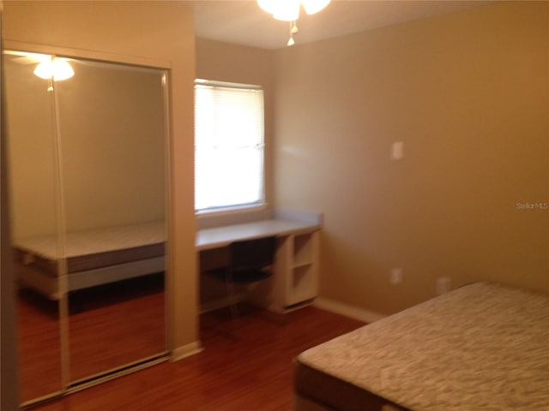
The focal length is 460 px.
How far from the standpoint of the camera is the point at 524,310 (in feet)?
8.98

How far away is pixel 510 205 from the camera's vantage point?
3133 millimetres

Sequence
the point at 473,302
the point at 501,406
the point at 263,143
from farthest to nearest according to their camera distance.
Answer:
1. the point at 263,143
2. the point at 473,302
3. the point at 501,406

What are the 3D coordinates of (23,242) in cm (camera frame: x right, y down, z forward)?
(-141, 21, 261)

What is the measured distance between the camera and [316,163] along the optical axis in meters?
4.28

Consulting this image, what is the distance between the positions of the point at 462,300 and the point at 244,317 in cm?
192

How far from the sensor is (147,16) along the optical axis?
2957mm

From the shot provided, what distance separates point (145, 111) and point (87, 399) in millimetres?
1850

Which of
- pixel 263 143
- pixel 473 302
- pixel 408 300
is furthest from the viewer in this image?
pixel 263 143

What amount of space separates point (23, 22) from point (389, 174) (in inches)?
107

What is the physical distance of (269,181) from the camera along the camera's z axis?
466 cm

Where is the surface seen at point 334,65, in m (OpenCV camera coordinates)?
(0.53, -1.22, 4.03)

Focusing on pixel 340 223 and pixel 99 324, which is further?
pixel 340 223

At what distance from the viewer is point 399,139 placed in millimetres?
3662

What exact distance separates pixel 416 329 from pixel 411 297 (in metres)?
1.26

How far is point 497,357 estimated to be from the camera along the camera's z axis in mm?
2172

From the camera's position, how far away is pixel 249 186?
448cm

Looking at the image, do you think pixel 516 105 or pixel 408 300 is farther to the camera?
pixel 408 300

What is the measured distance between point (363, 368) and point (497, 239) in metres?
1.71

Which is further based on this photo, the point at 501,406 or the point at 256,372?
the point at 256,372

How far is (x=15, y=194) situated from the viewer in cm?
261

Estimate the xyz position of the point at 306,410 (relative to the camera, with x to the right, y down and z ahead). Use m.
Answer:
(0.15, 0.98, 2.20)

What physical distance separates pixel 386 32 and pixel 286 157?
1464 mm
